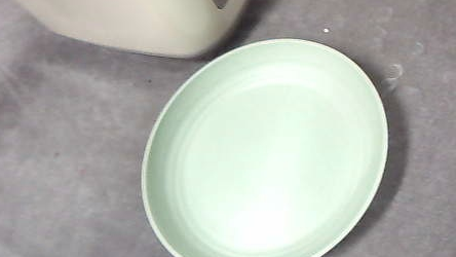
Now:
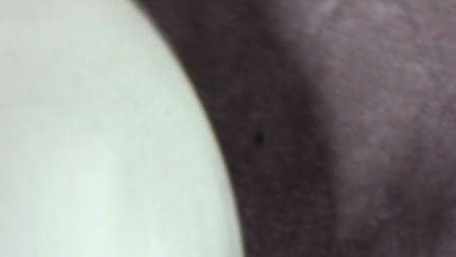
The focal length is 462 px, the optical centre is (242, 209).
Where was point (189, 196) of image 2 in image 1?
[329, 148]
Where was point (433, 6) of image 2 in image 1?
[430, 89]
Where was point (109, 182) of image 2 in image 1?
[293, 142]
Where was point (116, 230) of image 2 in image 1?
[293, 161]
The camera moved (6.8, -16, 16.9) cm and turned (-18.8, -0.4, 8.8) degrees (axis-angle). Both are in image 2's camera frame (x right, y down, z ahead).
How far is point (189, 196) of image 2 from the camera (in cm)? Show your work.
Match in image 1: (329, 148)
Lens distortion: small
Corrected for the turn = (329, 148) rotated by (18.8, 0.4, -8.8) degrees = (318, -34)
Shift in y = -34 - 196 = -230 px
Pixels from centre = -34 - 209 = -243 px
Depth = (focal length · move down - pixels from centre · move ahead) / shift = (462 · (-16) - (-243) · 16.9) / (-230) = (-7392 - (-4106.7)) / (-230) = -3285.3 / (-230) = 14.3 cm
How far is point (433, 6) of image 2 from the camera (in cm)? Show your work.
Match in image 1: (430, 89)
Lens distortion: small
Corrected for the turn = (430, 89) rotated by (18.8, 0.4, -8.8) degrees = (429, -131)
Shift in y = -131 - 6 = -137 px
Pixels from centre = -131 - 209 = -340 px
Depth = (focal length · move down - pixels from centre · move ahead) / shift = (462 · (-16) - (-340) · 16.9) / (-137) = (-7392 - (-5746)) / (-137) = -1646 / (-137) = 12.0 cm
